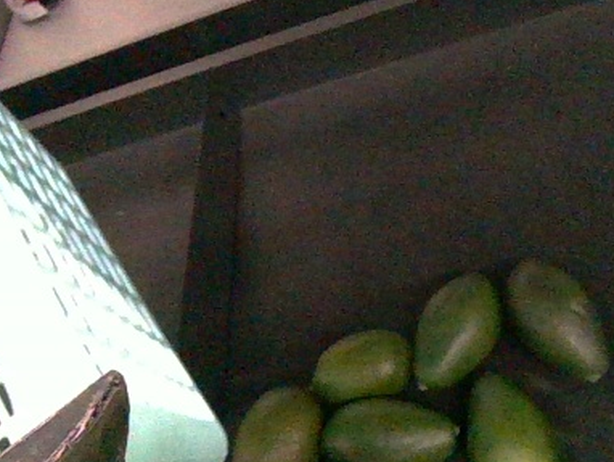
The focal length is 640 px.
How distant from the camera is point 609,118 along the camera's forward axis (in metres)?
0.587

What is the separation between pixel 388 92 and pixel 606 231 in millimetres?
299

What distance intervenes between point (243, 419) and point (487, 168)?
322 mm

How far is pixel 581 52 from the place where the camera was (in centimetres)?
65.1

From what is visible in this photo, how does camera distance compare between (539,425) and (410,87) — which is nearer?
(539,425)

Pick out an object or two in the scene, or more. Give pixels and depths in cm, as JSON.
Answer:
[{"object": "avocados", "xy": [384, 435], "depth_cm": 44.3}]

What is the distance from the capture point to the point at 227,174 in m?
0.720

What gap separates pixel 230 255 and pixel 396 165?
0.192 metres

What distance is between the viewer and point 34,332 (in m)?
0.169

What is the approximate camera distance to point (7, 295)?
175 mm

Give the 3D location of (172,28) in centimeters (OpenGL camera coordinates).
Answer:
(-17.1, 25.8, -83.5)

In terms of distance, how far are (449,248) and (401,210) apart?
71 mm

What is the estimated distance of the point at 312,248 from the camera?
625mm

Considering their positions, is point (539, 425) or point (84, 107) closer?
point (539, 425)

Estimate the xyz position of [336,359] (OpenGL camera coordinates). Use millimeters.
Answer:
(23, -100, -493)

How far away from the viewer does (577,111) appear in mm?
605

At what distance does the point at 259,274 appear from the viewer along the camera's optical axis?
0.631 meters
